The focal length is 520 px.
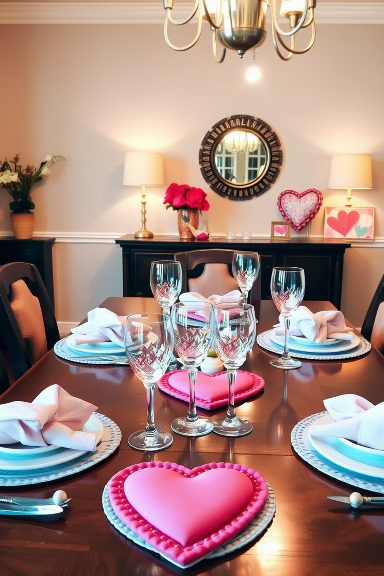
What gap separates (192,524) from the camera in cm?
68

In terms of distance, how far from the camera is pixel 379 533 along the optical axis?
2.35 ft

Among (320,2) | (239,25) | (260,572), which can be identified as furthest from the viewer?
(320,2)

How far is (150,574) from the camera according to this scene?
0.63m

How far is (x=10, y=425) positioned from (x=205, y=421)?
0.37 metres

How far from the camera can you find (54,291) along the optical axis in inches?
175

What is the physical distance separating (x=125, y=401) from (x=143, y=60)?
3585mm

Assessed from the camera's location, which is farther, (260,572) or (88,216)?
(88,216)

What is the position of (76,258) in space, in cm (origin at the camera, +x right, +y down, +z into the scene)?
(-98, -25, 440)

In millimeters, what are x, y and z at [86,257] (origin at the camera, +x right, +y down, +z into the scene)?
(-886, -255, 4400)

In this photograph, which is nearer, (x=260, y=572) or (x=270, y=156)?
(x=260, y=572)

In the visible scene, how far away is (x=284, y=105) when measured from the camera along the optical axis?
13.5 ft

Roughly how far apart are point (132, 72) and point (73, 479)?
152 inches

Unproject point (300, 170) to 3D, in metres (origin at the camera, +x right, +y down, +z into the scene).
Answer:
(0.87, -0.94, 4.17)

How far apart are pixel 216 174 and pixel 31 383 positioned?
3.19 metres

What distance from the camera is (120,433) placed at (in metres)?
1.00

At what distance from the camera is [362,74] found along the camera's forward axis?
13.3ft

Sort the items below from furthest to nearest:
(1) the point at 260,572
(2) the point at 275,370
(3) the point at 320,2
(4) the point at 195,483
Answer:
(3) the point at 320,2
(2) the point at 275,370
(4) the point at 195,483
(1) the point at 260,572

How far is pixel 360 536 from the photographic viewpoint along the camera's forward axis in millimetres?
707

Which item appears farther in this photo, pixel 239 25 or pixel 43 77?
pixel 43 77

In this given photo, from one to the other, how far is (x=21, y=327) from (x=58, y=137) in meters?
2.91

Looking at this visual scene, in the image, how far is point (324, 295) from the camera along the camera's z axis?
3.86 meters

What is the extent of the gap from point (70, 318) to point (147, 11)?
2554 mm
